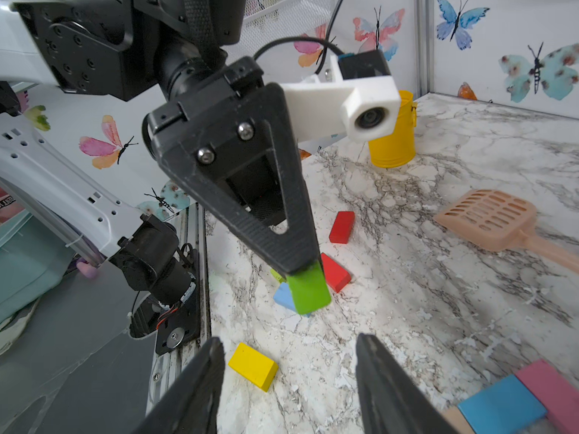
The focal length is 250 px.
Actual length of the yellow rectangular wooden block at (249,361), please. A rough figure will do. Roughly 6 centimeters.
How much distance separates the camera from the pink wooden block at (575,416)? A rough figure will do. It's 20 centimeters away.
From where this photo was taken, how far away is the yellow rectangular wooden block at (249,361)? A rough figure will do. 32 centimeters from the camera.
